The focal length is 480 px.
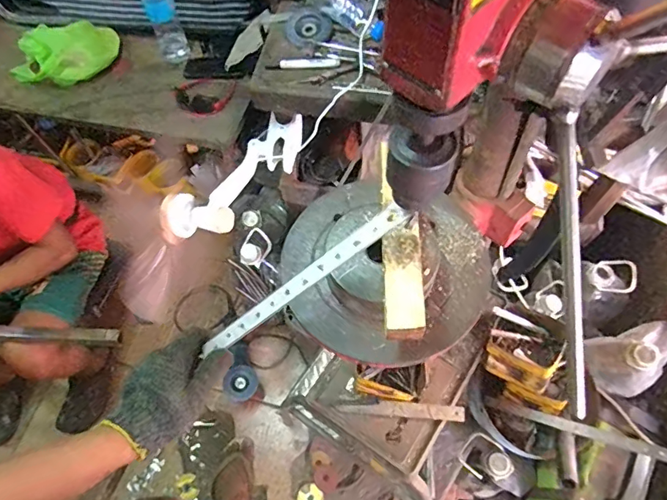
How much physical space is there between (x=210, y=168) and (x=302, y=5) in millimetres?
533

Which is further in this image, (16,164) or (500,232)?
(16,164)

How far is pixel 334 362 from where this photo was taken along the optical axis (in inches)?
36.71

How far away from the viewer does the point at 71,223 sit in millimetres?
1202

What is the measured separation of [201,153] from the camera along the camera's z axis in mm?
1322

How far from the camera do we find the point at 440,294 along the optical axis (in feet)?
1.84

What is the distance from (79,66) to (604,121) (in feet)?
4.08

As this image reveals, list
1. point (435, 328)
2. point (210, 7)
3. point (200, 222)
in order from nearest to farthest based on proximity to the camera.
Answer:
point (435, 328) → point (200, 222) → point (210, 7)

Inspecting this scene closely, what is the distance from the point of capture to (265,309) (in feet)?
1.68

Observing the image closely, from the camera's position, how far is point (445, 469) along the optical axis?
41.67 inches

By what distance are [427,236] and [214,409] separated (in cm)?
101.6

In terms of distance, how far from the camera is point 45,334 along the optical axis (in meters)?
1.01

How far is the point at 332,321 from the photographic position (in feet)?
1.83

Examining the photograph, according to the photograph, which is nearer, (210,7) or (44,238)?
(44,238)

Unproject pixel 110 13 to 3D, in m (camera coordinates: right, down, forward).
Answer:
(-0.653, -0.692, 1.386)

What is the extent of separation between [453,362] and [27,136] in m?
1.33

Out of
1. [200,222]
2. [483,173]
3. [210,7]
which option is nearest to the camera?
[483,173]

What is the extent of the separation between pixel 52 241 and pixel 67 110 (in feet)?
1.45

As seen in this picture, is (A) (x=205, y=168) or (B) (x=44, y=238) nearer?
(B) (x=44, y=238)

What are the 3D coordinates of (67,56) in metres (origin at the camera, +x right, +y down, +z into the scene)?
(-0.704, -0.512, 1.250)

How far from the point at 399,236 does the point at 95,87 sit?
45.30 inches

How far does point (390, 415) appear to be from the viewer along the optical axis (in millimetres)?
859

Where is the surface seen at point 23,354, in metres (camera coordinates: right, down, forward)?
(-0.657, 0.221, 0.995)
